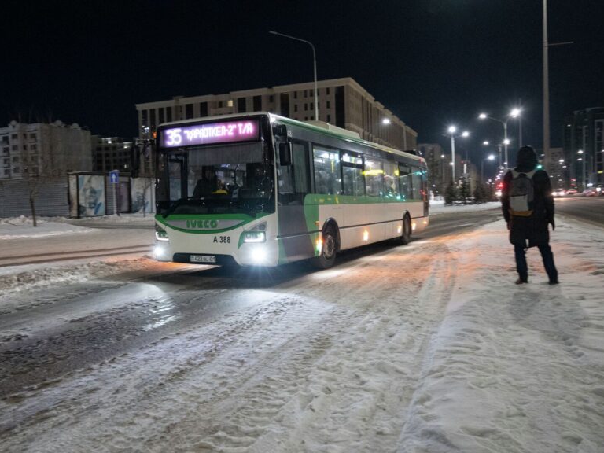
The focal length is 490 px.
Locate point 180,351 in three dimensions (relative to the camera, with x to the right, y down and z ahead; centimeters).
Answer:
(-127, 131, 505)

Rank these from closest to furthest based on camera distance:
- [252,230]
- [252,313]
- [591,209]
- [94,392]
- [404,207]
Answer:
[94,392]
[252,313]
[252,230]
[404,207]
[591,209]

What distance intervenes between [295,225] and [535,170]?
4.29 meters

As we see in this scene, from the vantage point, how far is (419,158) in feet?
66.0

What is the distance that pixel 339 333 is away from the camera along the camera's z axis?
5639 mm

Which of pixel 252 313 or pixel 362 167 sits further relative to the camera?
pixel 362 167

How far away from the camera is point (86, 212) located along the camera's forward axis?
4066cm

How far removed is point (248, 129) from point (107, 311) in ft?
14.1

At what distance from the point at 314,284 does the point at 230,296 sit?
175 cm

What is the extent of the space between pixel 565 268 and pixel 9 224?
97.9 ft

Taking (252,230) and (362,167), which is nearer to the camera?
(252,230)

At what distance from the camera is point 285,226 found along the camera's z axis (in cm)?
952

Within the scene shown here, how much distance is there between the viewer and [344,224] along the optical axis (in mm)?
12307

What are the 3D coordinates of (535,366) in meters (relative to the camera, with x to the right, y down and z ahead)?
(1.96, 1.18, 4.34)

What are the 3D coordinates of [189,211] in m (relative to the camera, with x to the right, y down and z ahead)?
(-2.22, -0.29, 9.62)

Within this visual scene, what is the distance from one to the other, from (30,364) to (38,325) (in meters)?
1.76

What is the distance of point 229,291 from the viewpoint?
8595 mm

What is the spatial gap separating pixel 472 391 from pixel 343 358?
1342 millimetres

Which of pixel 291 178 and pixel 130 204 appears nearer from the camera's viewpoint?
pixel 291 178

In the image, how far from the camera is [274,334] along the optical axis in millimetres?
5661

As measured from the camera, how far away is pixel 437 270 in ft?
34.1

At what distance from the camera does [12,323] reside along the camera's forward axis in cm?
635

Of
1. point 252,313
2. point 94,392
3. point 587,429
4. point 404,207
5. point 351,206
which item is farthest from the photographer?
point 404,207
